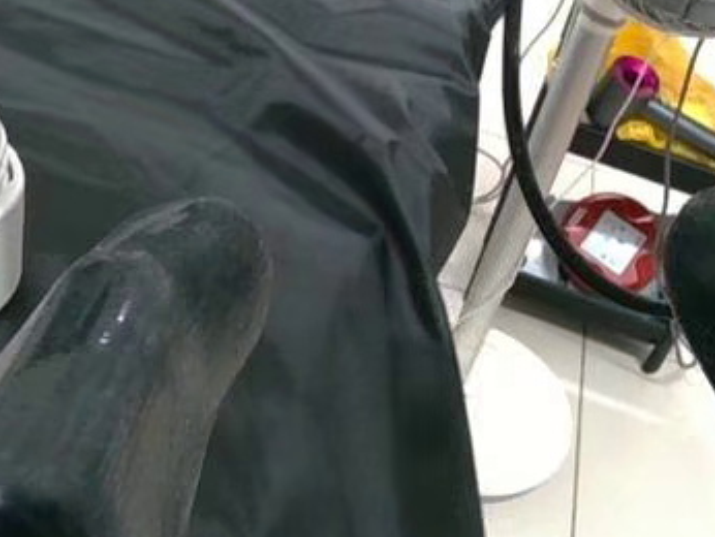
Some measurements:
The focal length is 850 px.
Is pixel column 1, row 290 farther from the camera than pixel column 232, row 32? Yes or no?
No

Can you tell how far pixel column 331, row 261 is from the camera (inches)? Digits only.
11.5

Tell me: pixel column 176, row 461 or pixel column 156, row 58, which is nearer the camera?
pixel column 176, row 461

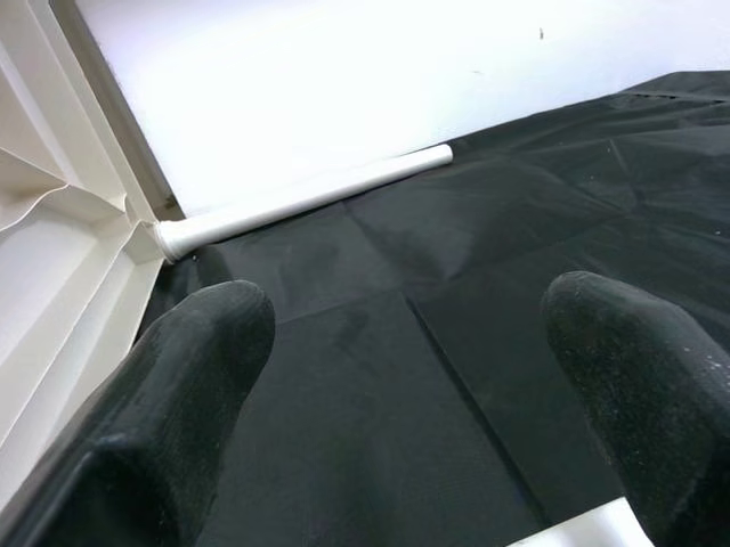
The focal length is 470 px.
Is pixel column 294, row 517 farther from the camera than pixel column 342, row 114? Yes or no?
No

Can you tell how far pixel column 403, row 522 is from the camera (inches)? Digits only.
7.8

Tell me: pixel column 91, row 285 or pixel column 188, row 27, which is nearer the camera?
pixel column 91, row 285

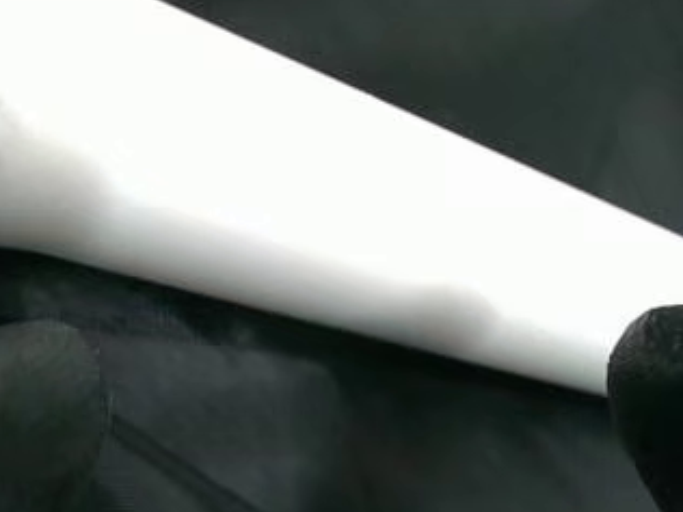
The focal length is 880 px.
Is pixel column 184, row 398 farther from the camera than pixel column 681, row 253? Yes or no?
No

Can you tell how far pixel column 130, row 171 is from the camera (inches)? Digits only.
4.3

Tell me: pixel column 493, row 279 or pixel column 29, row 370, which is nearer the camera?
pixel column 29, row 370

